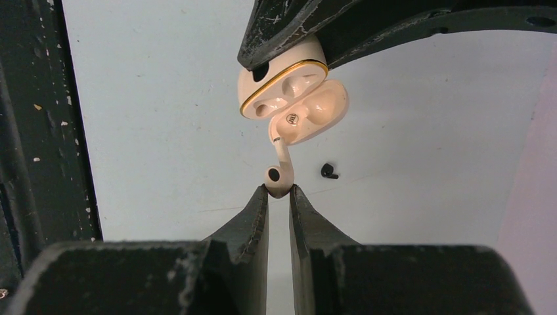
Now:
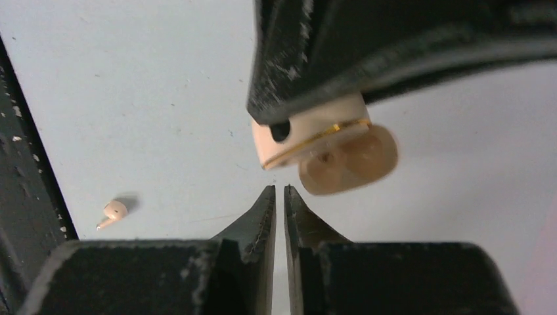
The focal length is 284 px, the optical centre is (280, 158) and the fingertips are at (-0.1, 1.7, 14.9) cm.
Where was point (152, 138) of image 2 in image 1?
[176, 132]
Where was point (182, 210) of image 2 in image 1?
[195, 200]
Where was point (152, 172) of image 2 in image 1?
[173, 163]
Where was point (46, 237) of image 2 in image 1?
[72, 217]
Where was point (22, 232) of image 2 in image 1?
[52, 211]
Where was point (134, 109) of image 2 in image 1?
[165, 106]
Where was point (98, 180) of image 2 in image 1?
[126, 166]
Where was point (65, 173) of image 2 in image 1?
[99, 158]
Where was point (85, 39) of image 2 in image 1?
[133, 45]
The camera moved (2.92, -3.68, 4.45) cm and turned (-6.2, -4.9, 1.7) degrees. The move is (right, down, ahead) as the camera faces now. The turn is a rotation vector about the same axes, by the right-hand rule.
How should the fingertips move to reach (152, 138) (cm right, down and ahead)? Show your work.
In image 1: (176, 132)
Lens distortion: small
With the camera's turn undone = (176, 132) rotated by (6.2, 4.9, -1.7) degrees = (200, 104)
Disparity in x = 200 − 152 = 48 px
Pixels from centre = 200 − 280 = -80 px
Depth = (focal length × move right − pixels from centre × move ahead) ÷ disparity = (284 × 2.92 − (-80) × 4.45) ÷ 48 = (829.28 − (-356)) ÷ 48 = 1185.28 ÷ 48 = 24.7 cm
Right of the camera ≈ -11.3 cm
Down from the camera ≈ -1.8 cm
From the fingertips = (right, down, depth) − fingertips = (-11.3, -1.8, 24.7) − (-0.1, 1.7, 14.9) = (-11.2, -3.5, 9.8) cm
Between the fingers? no
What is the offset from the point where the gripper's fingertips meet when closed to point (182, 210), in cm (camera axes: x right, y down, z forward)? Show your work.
In image 1: (195, 200)
Lens distortion: small
With the camera's turn undone = (195, 200) rotated by (6.2, 4.9, -1.7) degrees = (222, 170)
Disparity in x = 222 − 182 = 40 px
Pixels from centre = 222 − 280 = -58 px
Depth = (focal length × move right − pixels from centre × move ahead) ÷ disparity = (284 × 2.92 − (-58) × 4.45) ÷ 40 = (829.28 − (-258.1)) ÷ 40 = 1087.38 ÷ 40 = 27.2 cm
Right of the camera = (x − centre x) × depth ÷ focal length = (182 − 280) × 27.2 ÷ 284 = -9.4 cm
Down from the camera = (y − centre y) × depth ÷ focal length = (210 − 158) × 27.2 ÷ 284 = 5.0 cm
From the fingertips = (right, down, depth) − fingertips = (-9.4, 5.0, 27.2) − (-0.1, 1.7, 14.9) = (-9.3, 3.3, 12.3) cm
Between the fingers? no
